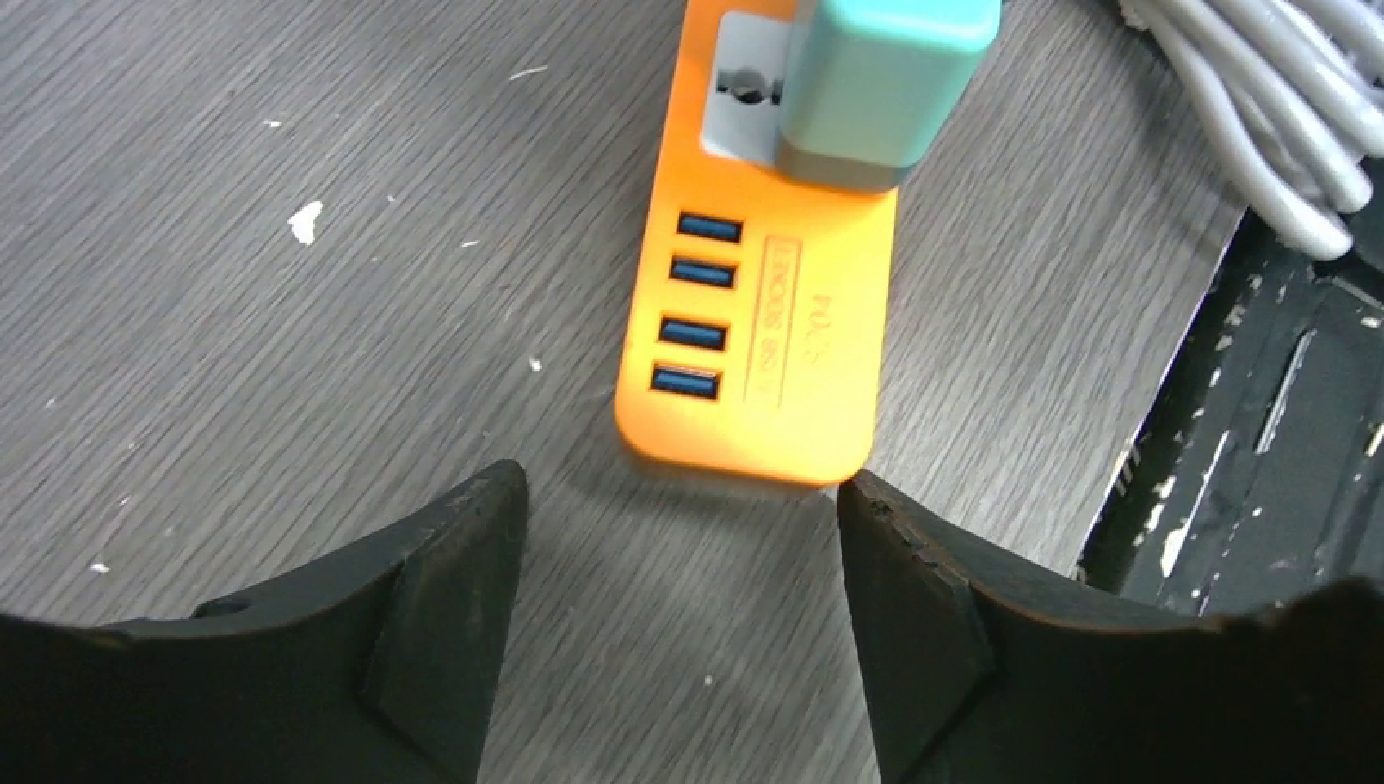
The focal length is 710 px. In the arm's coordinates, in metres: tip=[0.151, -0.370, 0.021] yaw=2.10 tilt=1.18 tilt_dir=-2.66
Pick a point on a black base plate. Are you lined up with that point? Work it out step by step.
Black base plate: pixel (1257, 409)
Spot straight below the gripper: (679, 481)
Gap right in the image ≈ 0.146 m
Gap up in the image ≈ 0.022 m
Image right, in the arm's axes = (cos(yaw), sin(yaw)) = (cos(2.10), sin(2.10)) = (-0.505, 0.863)
Image up, in the arm's axes = (-sin(yaw), cos(yaw)) = (-0.863, -0.505)
Move = gap right · image right + gap up · image up = 0.146 · (-0.505, 0.863) + 0.022 · (-0.863, -0.505) = (-0.093, 0.115) m
Goal = tip + move = (0.151, -0.370) + (-0.093, 0.115) = (0.058, -0.255) m
Length of the move = √((-0.093)² + 0.115²) = 0.148 m
Lined up (within 0.02 m)? 0.148 ≥ 0.02, so no
